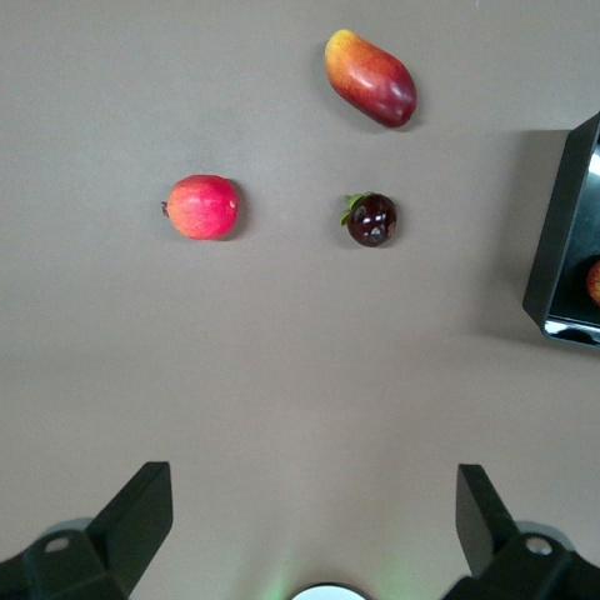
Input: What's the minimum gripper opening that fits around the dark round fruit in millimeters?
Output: About 55mm
